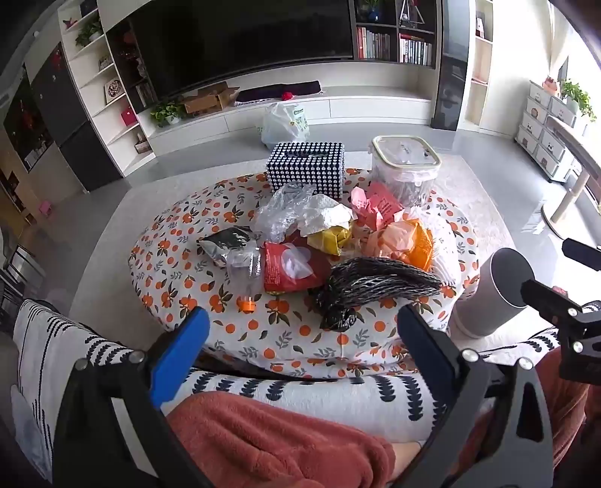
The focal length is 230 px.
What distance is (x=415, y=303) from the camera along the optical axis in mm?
393

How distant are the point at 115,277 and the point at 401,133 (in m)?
2.22

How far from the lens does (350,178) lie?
0.63m

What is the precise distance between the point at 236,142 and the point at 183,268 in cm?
153.2

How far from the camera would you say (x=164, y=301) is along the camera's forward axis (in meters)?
0.46

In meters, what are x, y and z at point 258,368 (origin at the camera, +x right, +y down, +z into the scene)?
(-0.099, 0.280, 0.462)

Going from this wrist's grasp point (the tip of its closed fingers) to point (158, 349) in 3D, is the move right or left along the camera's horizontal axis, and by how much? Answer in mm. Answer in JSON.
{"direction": "left", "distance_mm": 60}

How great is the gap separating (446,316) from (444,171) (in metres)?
1.17

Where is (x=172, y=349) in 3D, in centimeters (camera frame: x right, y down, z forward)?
(-5.4, 4.4, 7.8)

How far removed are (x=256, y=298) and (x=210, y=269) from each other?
0.14 metres

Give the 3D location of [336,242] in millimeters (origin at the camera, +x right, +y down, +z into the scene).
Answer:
(66, -3, 434)

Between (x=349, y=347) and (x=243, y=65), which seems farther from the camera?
(x=243, y=65)

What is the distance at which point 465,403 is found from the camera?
43 mm

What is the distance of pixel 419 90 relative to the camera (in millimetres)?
1579

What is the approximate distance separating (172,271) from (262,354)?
11.99 inches

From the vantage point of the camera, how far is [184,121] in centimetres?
173.5

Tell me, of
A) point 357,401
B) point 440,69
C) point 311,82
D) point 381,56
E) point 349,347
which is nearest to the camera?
point 357,401

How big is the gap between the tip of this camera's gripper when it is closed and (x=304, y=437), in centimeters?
18.6

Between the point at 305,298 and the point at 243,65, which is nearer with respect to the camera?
the point at 305,298

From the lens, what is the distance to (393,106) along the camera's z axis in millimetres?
1538

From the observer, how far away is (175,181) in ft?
4.96

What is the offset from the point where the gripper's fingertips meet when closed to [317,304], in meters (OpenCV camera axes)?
(0.027, 0.068, 0.254)

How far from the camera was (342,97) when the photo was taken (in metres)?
1.53

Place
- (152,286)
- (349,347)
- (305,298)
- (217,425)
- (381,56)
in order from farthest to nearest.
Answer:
(381,56), (152,286), (305,298), (349,347), (217,425)

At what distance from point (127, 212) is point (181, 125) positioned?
3.034 ft

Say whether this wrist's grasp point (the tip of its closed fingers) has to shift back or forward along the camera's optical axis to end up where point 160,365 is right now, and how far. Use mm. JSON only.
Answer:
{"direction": "back", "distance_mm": 63}

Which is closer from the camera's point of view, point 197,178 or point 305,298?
point 305,298
